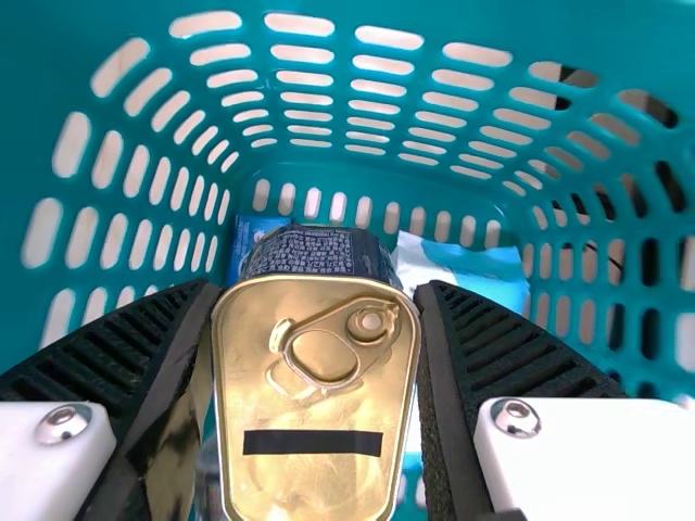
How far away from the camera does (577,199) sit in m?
0.231

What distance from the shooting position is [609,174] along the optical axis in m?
0.198

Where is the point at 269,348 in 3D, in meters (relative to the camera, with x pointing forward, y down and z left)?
(0.110, 0.025, 0.020)

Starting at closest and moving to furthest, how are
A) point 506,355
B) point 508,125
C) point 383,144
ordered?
point 506,355 < point 508,125 < point 383,144

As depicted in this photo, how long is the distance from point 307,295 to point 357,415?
0.036 meters

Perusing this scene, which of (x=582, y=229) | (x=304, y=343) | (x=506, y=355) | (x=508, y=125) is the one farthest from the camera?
(x=582, y=229)

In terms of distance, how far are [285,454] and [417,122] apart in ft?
0.562

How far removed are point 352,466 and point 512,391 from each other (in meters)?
0.058

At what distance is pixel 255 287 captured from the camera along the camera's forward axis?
0.106m

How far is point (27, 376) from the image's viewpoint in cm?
7.8

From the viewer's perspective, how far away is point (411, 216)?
296mm

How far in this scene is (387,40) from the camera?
162 millimetres

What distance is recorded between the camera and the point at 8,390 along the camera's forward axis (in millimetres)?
75

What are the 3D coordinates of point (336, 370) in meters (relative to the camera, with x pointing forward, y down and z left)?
(0.112, 0.031, 0.003)

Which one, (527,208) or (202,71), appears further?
(527,208)

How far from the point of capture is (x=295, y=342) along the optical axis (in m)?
0.110

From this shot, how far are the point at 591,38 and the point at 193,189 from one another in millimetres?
191

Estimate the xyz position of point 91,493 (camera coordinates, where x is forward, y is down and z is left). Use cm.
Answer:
(6.1, 3.5, 3.7)

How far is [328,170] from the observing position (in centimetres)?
29.4

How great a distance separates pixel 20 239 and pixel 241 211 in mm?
167

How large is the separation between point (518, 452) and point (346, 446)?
6.4cm

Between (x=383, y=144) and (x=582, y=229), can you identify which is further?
(x=383, y=144)

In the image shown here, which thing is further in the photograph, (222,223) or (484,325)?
(222,223)
